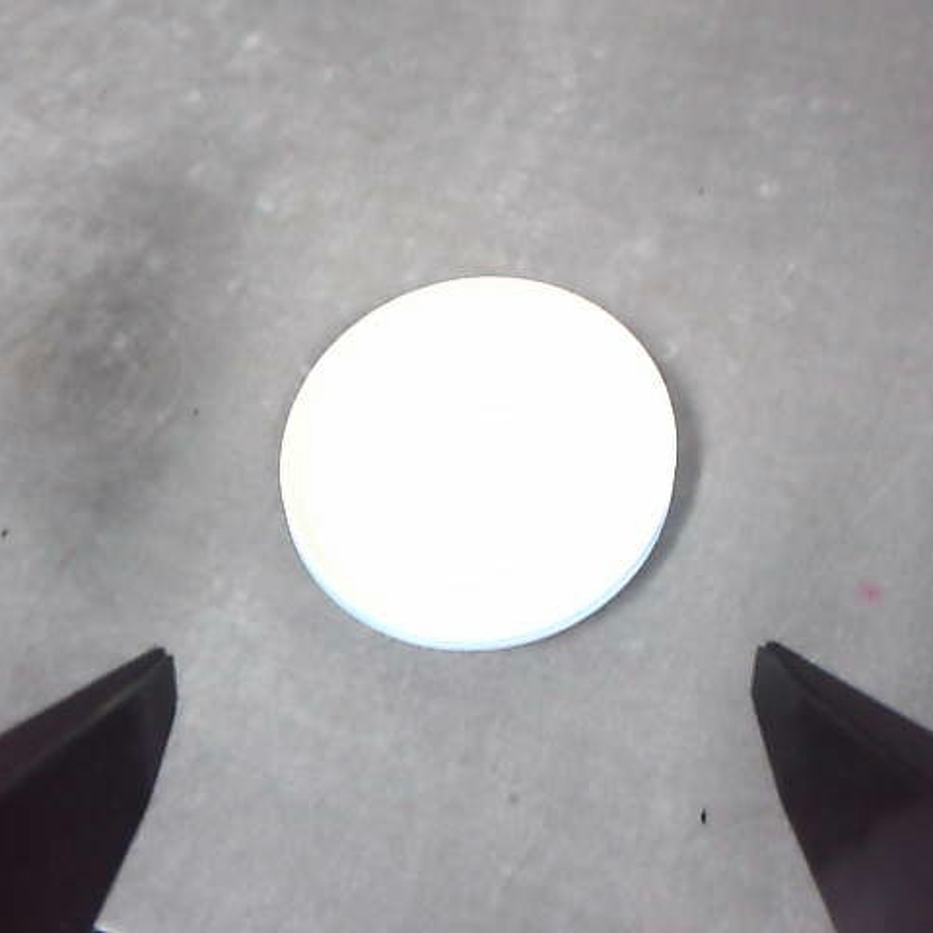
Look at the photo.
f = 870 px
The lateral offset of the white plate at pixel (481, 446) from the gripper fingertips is 0.9 centimetres right.
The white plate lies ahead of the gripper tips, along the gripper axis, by 34.4 centimetres.
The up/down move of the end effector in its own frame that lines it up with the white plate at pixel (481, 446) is 9.1 centimetres down.
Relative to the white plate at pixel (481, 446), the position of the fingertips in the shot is lower.
